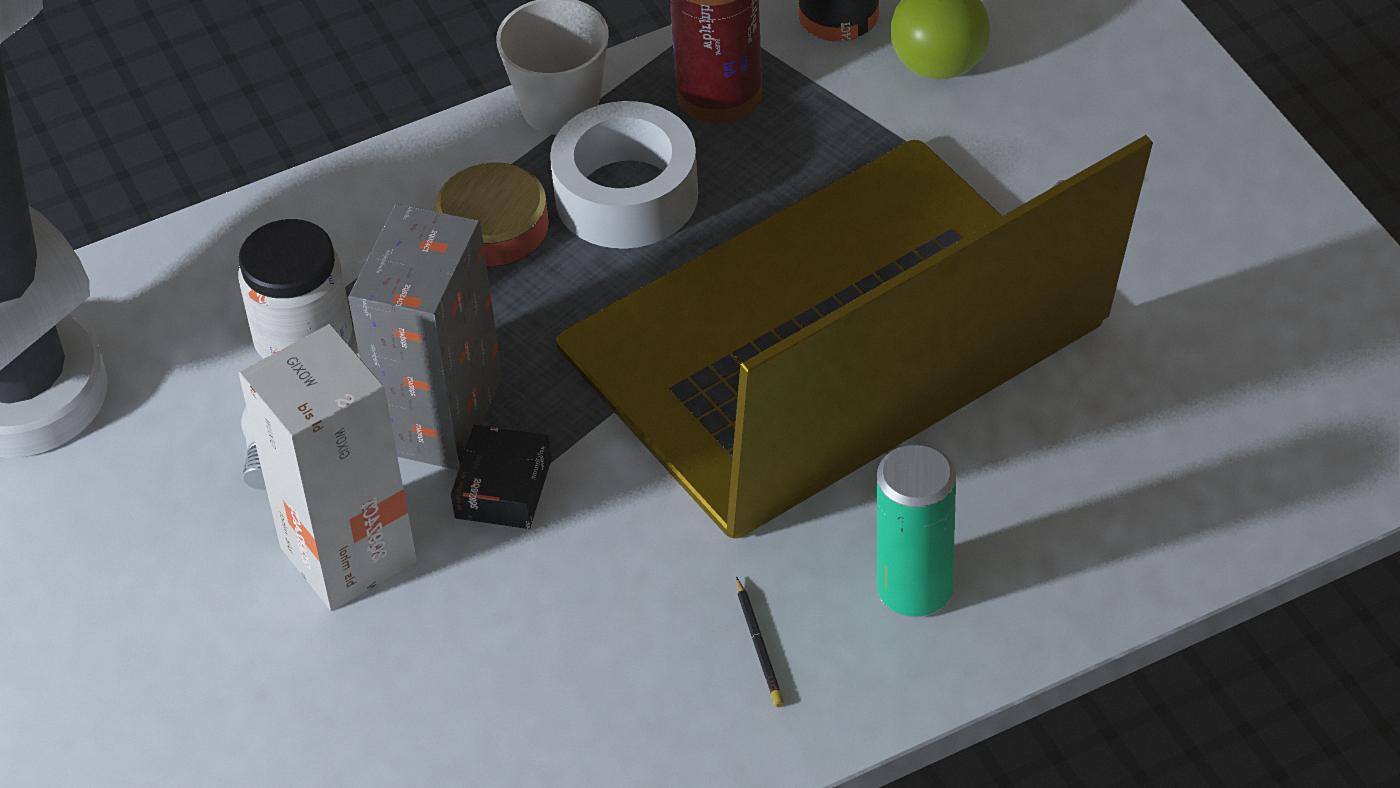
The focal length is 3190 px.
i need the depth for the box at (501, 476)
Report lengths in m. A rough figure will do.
2.3 m
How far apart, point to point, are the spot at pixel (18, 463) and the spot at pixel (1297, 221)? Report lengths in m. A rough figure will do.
1.0 m
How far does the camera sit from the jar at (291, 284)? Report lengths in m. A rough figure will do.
2.3 m
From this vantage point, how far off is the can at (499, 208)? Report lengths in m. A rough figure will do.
2.4 m
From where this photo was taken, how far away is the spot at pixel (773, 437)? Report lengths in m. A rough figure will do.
2.2 m
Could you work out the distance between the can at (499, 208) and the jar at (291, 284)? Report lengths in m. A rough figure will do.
0.2 m
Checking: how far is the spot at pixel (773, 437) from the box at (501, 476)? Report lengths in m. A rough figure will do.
0.2 m
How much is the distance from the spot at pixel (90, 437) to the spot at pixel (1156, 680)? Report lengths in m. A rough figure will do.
1.1 m
